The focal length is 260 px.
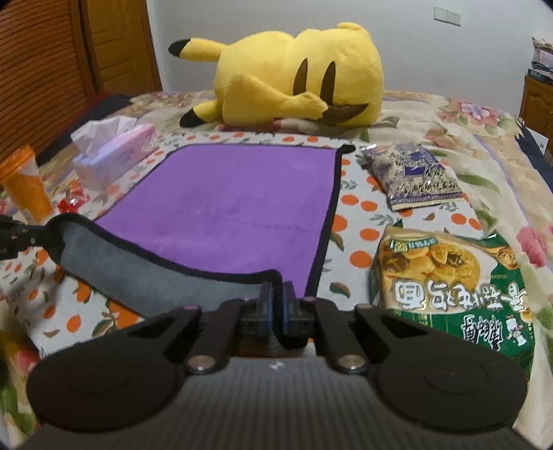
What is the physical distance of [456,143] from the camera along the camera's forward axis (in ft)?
1.503

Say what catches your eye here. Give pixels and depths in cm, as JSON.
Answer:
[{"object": "green snack bag", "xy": [449, 287], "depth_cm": 14.9}]

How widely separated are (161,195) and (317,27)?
1473 millimetres

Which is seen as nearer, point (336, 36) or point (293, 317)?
point (293, 317)

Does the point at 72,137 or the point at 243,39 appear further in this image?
the point at 243,39

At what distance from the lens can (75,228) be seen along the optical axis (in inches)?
8.22

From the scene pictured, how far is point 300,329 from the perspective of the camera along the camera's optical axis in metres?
0.092

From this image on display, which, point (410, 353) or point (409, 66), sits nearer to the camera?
point (410, 353)

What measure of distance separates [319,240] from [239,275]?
0.323ft

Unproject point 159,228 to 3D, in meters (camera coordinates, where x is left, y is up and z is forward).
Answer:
(0.138, -0.001, 0.275)

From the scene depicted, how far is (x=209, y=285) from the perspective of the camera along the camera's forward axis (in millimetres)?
174

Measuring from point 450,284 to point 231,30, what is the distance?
5.946ft

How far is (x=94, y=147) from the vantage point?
351 mm

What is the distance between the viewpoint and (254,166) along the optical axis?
0.366 m

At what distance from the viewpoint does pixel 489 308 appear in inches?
5.19

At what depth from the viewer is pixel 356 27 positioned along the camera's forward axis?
0.433m

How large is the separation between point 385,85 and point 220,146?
135.0 cm

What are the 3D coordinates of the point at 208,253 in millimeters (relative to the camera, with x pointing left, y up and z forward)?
(67, -25, 241)
